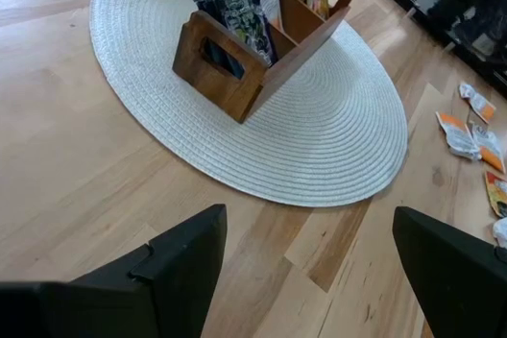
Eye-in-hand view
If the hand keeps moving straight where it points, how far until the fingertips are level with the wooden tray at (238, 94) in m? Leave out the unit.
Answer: 0.17
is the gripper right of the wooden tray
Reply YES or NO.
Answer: YES
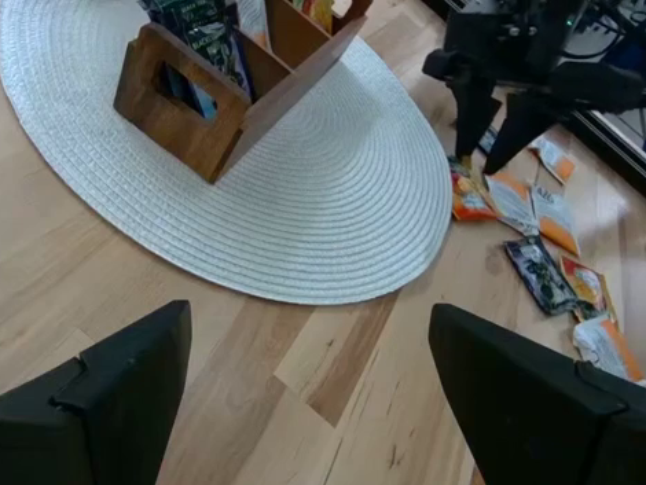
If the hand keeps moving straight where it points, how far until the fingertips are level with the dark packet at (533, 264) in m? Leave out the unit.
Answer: 0.28
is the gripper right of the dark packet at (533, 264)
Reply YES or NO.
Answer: NO
